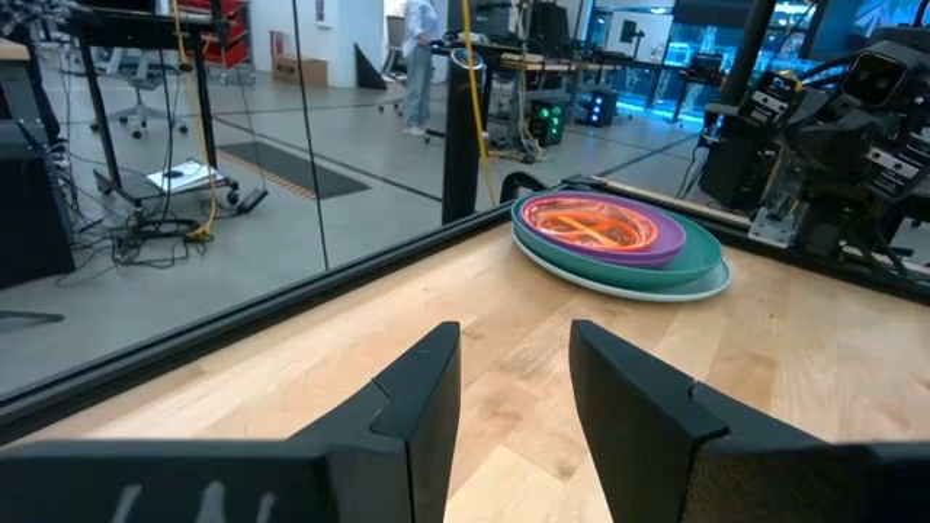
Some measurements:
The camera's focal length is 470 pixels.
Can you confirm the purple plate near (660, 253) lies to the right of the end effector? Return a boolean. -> true
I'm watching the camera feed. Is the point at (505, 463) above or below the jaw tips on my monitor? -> below
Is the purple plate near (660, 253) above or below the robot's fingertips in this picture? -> above
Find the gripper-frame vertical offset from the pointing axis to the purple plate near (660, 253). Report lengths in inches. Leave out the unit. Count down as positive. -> 4.0
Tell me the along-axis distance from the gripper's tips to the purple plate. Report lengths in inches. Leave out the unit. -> 14.8
